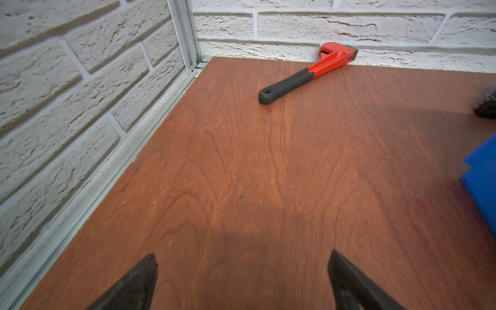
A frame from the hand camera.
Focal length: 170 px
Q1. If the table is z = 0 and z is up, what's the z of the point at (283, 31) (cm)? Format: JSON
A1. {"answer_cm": 3.5}

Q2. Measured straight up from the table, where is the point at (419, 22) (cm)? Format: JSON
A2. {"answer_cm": 5.2}

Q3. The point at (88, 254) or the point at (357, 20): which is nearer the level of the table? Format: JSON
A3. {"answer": "point at (88, 254)"}

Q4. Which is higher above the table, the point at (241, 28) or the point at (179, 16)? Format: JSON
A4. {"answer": "point at (179, 16)"}

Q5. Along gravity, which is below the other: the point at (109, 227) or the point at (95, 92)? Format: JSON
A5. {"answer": "point at (109, 227)"}

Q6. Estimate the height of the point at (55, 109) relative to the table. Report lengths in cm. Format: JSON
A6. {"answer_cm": 5.4}

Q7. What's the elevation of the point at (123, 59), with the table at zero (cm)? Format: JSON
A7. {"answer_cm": 5.6}

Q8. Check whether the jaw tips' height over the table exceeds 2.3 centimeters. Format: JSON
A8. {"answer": true}

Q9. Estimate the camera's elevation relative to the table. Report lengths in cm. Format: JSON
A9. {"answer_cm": 16.3}

